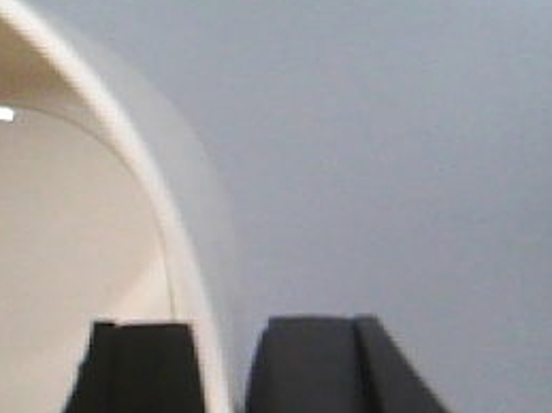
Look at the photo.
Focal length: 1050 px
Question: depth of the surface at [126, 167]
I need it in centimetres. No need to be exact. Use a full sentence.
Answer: In camera coordinates, the surface at [126, 167] has a depth of 18 centimetres.

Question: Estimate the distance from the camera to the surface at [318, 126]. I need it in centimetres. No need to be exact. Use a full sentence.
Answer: The distance between the camera and the surface at [318, 126] comes out to 109 centimetres.

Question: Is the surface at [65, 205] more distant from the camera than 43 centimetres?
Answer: nope

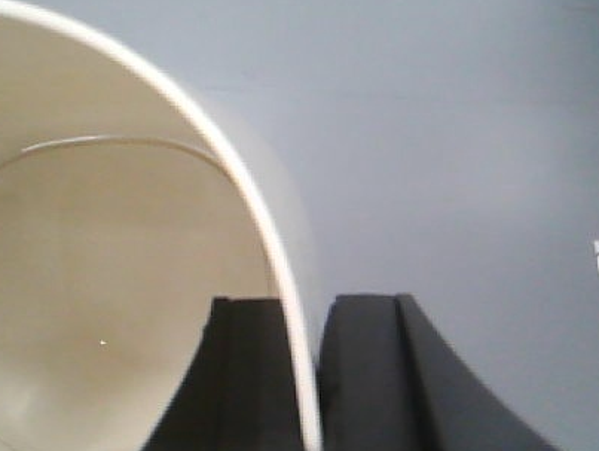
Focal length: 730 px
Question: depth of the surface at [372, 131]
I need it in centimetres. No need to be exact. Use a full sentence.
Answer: In camera coordinates, the surface at [372, 131] has a depth of 137 centimetres.

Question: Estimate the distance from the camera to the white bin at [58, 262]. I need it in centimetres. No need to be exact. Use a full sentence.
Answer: The distance between the camera and the white bin at [58, 262] comes out to 18 centimetres.

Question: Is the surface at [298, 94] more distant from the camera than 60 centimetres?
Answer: yep

